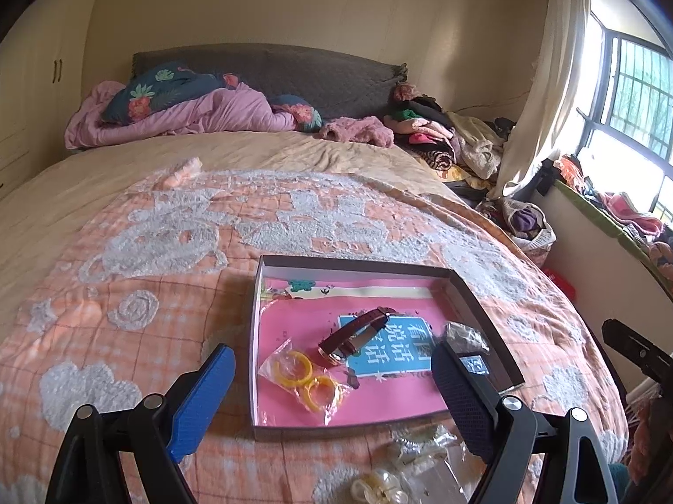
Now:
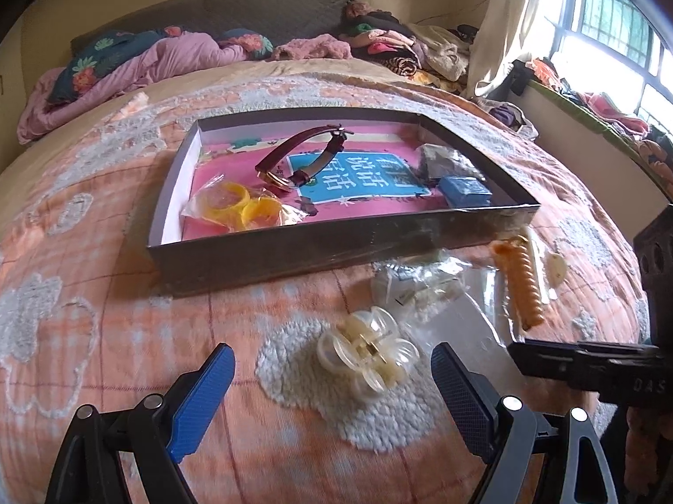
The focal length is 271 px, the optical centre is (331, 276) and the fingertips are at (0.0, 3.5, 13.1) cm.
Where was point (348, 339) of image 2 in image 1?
[370, 486]
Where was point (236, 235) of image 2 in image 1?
[309, 428]
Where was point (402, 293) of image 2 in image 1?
[407, 460]
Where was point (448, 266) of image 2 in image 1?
[440, 439]
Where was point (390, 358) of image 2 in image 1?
[392, 498]
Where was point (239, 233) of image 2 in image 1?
[311, 427]
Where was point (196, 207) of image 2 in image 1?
[271, 371]
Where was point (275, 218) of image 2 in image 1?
[331, 394]
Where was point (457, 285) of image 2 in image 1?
[443, 451]
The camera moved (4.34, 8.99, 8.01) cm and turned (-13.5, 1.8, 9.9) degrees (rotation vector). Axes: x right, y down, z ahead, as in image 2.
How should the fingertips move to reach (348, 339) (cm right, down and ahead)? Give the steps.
In image 1: (370, 486)
Lens distortion: too large to triangulate
Depth ~ 12.1 cm
Right of the camera = (x - centre x) * depth / focal length = (348 - 331) * 12.1 / 271 = 0.8 cm
Down from the camera = (y - centre y) * depth / focal length = (339 - 276) * 12.1 / 271 = 2.8 cm
Offset = (right, down, depth) - fingertips = (0.8, 2.8, 12.1) - (0.0, 3.5, 13.1) = (0.8, -0.7, -1.0) cm
Would the fingertips close on that exact spot? yes
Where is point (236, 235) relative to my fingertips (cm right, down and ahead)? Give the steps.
In image 1: (309, 428)
Lens distortion: too large to triangulate
Depth ~ 12.3 cm
Right of the camera ~ -4.5 cm
Down from the camera ~ -2.0 cm
Offset = (right, down, depth) - fingertips = (-4.5, -2.0, 12.3) - (0.0, 3.5, 13.1) = (-4.5, -5.5, -0.8) cm
Would the fingertips close on that exact spot? no
